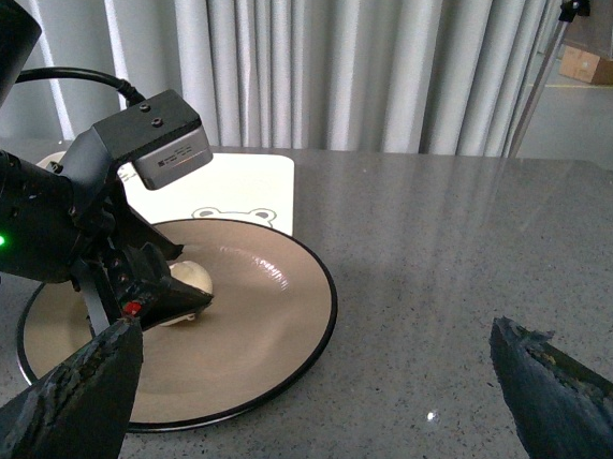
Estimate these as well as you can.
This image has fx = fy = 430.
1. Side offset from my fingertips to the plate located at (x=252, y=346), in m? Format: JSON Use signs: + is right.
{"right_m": -0.023}
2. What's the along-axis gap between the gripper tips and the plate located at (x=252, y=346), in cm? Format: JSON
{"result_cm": 14.3}
